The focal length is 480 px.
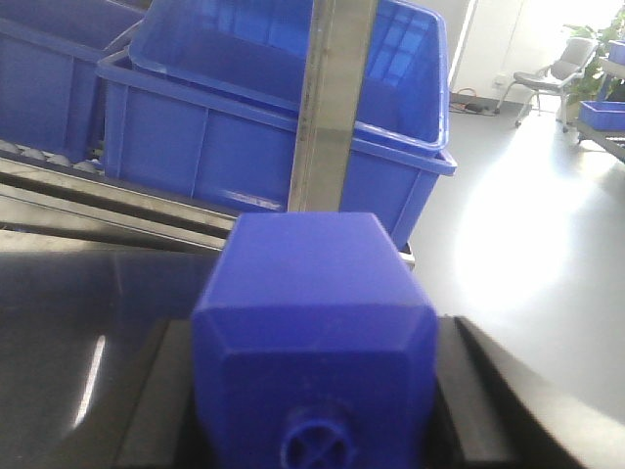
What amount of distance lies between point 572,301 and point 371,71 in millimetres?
1736

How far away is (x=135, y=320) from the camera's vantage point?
0.508 m

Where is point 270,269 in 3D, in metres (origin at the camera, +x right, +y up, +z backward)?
(-0.008, -0.006, -0.087)

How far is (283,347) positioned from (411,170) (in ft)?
1.948

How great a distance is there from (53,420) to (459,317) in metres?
0.394

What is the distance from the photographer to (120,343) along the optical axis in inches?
18.79

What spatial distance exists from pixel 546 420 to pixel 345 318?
0.101 ft

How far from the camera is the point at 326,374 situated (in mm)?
73

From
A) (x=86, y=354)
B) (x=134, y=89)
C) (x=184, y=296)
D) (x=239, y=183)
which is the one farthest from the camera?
(x=239, y=183)

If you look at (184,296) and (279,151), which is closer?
(184,296)

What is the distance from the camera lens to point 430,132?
670mm

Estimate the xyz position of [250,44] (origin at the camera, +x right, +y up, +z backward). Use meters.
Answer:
(-0.113, 0.348, -0.881)

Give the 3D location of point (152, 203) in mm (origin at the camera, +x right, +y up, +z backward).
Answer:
(-214, 42, -648)

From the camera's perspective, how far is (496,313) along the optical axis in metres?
1.991

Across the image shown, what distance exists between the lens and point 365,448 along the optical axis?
79 millimetres

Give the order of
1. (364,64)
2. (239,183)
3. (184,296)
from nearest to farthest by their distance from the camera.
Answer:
1. (364,64)
2. (184,296)
3. (239,183)

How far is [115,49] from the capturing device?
66.5 cm

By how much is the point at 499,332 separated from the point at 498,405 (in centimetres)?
196.7

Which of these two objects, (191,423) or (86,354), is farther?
(86,354)

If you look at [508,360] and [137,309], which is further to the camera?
[137,309]

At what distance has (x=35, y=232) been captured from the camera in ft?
2.033

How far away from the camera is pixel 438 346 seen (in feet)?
0.310

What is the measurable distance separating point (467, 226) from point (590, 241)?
69.7 cm
